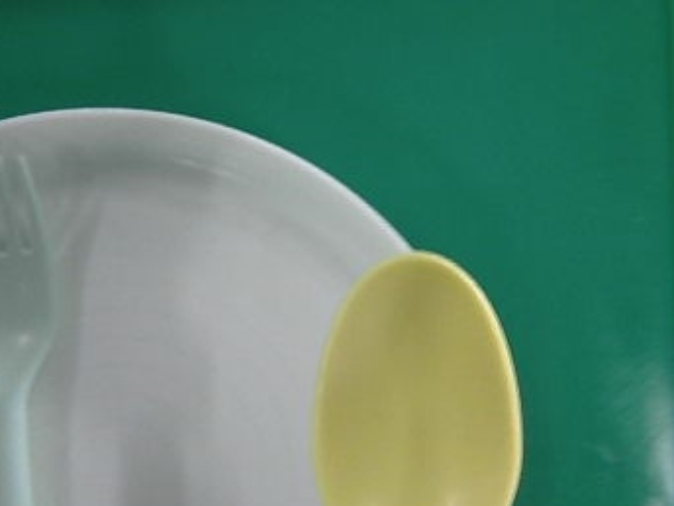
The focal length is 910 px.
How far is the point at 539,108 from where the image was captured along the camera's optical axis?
23.0cm

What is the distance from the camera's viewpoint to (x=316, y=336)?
0.224 metres

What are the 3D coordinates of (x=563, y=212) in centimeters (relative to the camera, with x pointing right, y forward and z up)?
(5.8, 23.3, 1.0)

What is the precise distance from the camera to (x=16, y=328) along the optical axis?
22.2 centimetres

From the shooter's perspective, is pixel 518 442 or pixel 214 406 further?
pixel 214 406

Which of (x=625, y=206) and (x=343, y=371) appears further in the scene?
(x=625, y=206)

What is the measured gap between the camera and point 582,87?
0.230 meters

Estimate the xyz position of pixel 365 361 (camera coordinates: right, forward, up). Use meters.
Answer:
(0.005, 0.153, -0.018)

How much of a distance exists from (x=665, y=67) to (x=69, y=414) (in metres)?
0.172

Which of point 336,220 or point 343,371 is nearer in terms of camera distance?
point 343,371

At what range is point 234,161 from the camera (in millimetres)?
217

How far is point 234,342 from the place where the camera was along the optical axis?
22.4 centimetres

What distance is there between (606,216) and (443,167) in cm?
4.4

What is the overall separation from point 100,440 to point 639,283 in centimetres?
14.2

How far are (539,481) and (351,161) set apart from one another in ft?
0.316

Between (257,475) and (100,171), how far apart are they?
0.273 feet

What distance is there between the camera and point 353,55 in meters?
0.226

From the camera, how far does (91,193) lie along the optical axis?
8.61 inches

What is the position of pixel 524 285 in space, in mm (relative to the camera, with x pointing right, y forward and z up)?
(48, 234, -8)

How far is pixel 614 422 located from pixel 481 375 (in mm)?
102

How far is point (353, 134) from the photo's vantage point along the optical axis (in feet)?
0.749
